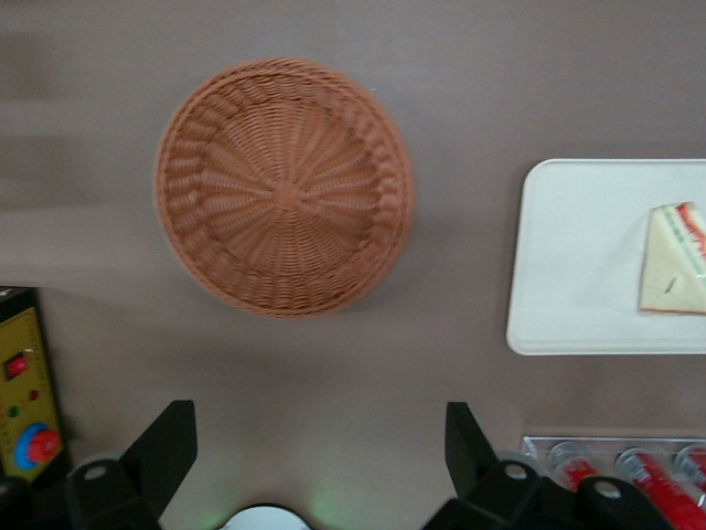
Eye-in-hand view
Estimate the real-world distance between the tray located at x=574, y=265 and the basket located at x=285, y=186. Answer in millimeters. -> roughly 388 millimeters
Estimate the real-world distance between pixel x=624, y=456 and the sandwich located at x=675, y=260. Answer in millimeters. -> roughly 305 millimeters
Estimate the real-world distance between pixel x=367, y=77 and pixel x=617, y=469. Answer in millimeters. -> roughly 668 millimeters
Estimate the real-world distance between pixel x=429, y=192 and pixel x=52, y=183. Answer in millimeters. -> roughly 472 millimeters
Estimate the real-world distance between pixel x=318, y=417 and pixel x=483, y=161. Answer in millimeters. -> roughly 426 millimeters
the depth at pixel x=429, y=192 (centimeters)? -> Approximately 54 centimeters.
